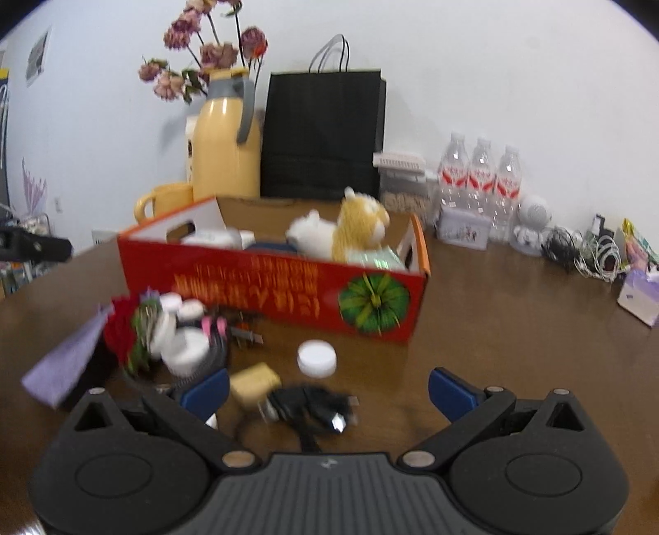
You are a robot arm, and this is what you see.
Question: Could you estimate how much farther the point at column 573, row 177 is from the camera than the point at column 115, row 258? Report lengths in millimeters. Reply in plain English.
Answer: Relative to the camera, the point at column 573, row 177 is deeper than the point at column 115, row 258 by 114 mm.

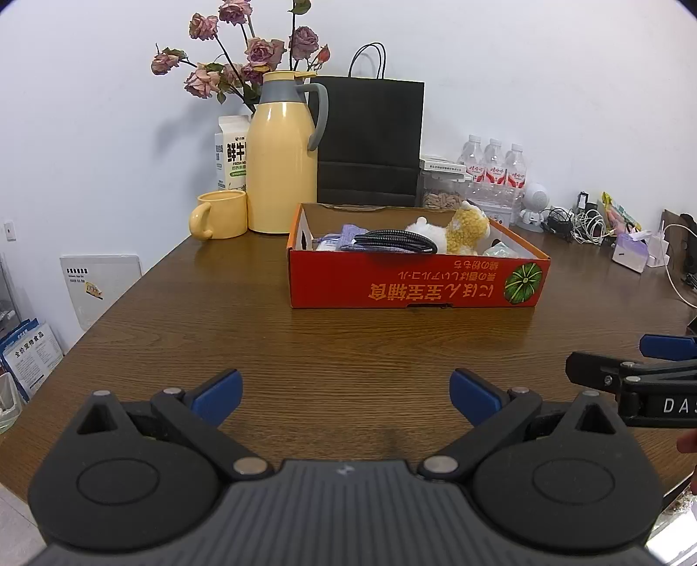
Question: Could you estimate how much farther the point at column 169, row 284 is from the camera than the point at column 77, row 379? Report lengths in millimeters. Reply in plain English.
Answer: Relative to the camera, the point at column 169, row 284 is deeper than the point at column 77, row 379 by 181 mm.

